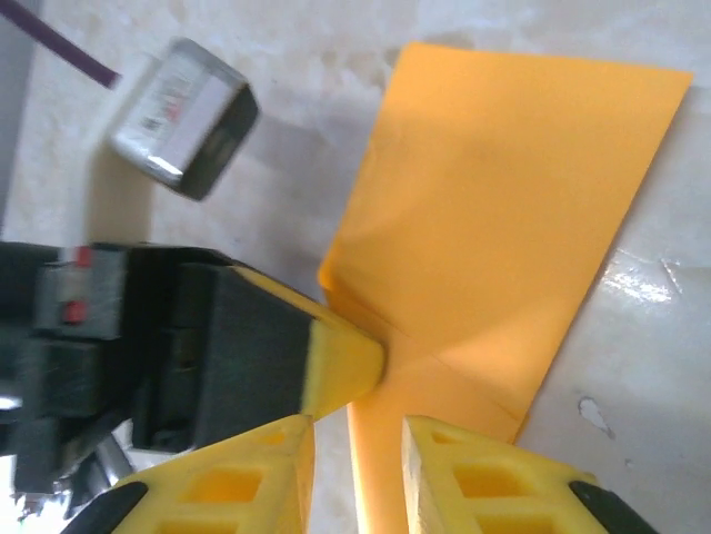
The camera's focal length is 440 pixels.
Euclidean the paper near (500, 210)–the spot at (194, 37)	228 mm
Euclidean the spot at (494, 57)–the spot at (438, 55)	23 mm
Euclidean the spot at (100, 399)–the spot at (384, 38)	162 mm
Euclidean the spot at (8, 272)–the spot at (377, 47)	154 mm
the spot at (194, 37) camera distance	266 mm
